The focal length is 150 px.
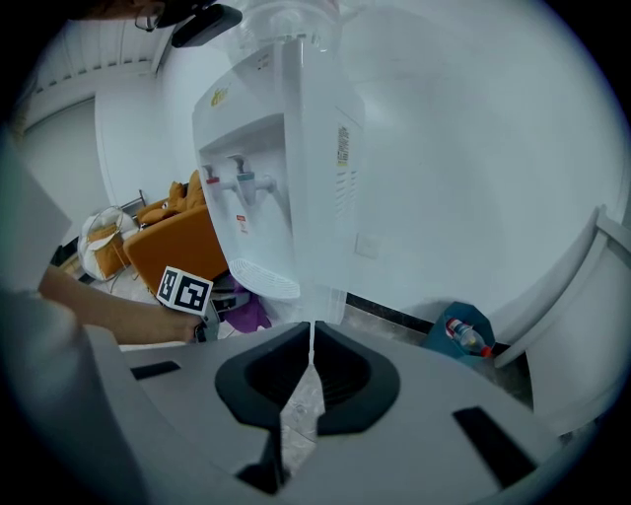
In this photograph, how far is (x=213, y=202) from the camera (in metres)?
0.301

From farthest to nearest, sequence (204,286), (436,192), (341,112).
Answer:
(436,192) > (204,286) > (341,112)

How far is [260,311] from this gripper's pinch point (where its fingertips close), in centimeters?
31.4

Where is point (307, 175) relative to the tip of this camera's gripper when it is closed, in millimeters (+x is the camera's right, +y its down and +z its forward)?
(-7, -144, 62)

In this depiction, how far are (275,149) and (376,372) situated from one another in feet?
0.837

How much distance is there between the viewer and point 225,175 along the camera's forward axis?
26.3 centimetres

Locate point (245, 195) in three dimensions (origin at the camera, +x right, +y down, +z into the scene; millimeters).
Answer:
(-103, -78, 195)

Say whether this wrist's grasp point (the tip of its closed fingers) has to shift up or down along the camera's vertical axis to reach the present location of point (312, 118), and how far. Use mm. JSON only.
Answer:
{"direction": "up", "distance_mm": 205}

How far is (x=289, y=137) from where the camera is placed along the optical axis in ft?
0.475

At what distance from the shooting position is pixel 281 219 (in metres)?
0.251

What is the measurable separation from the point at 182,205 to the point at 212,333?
1359mm

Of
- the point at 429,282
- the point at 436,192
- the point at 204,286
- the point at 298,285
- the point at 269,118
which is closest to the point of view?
the point at 269,118

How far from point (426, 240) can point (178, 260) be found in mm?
1069

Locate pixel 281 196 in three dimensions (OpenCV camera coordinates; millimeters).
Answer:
(-59, -85, 227)

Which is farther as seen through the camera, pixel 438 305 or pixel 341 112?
pixel 438 305

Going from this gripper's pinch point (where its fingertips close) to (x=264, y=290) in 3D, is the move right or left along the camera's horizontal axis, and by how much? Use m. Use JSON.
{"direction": "left", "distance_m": 0.106}

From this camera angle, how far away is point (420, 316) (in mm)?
590

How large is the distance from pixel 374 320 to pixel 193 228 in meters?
1.035

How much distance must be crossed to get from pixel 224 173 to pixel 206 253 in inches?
24.30

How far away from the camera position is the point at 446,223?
1.268ft

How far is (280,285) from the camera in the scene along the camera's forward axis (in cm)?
30.9

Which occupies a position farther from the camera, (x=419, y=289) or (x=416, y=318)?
(x=416, y=318)

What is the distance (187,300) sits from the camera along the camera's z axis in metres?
0.197

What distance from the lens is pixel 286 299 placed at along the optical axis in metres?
0.284

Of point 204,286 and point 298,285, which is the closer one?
point 204,286

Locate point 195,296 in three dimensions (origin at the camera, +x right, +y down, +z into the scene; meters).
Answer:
(-0.211, 0.079, 0.208)

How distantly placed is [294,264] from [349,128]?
0.924 ft
